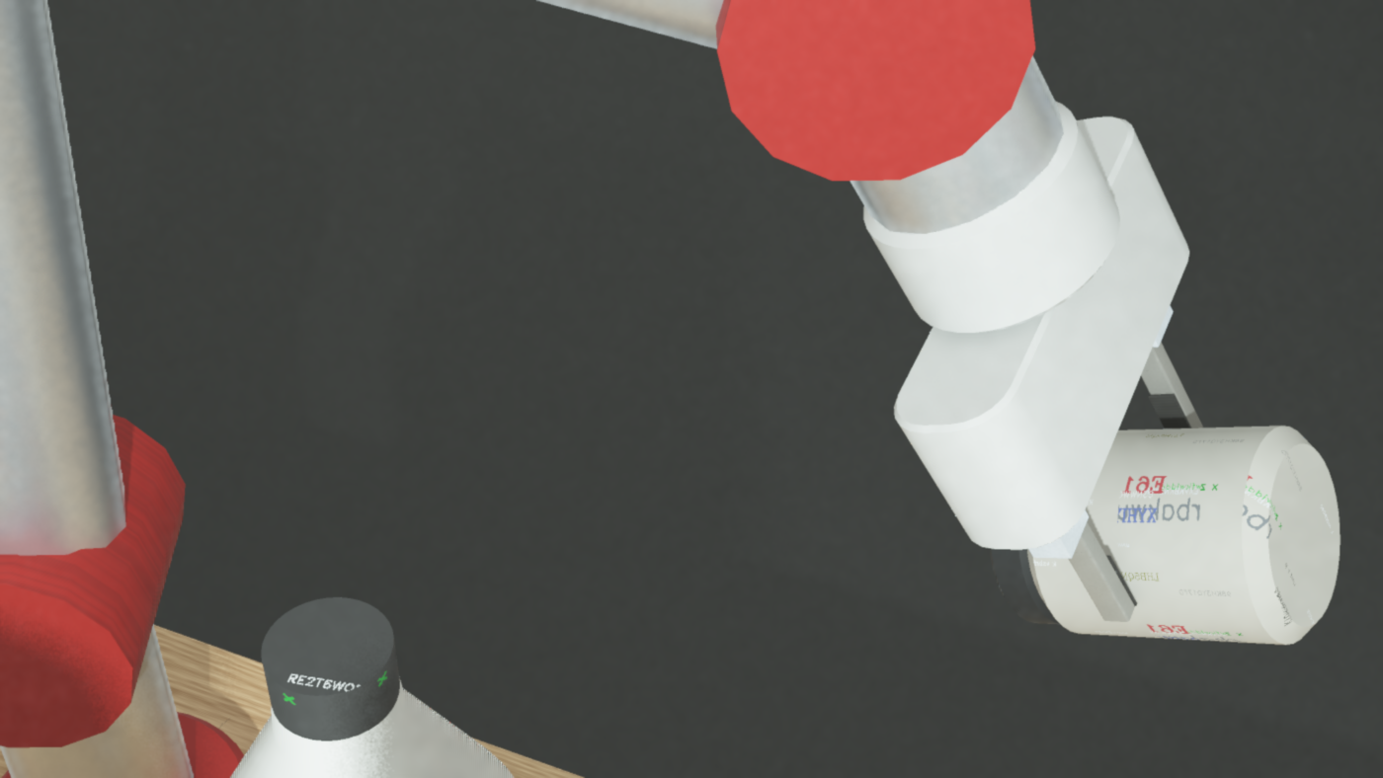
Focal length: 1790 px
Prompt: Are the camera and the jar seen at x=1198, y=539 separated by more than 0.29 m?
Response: Yes.

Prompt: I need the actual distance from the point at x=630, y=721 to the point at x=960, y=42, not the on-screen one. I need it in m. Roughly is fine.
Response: Roughly 1.17 m.

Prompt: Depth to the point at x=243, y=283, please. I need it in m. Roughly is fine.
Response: It's 2.04 m away.

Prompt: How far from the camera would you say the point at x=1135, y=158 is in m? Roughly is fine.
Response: It's roughly 0.57 m from the lens.

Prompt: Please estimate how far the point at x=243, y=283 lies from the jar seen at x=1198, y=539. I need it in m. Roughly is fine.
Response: Somewhere around 1.62 m.

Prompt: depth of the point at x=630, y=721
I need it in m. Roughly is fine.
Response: Somewhere near 1.56 m.

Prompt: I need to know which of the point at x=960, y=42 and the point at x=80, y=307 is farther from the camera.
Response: The point at x=80, y=307, I'd say.

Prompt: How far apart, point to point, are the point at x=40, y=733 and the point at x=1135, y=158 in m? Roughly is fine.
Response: It comes to 0.41 m.

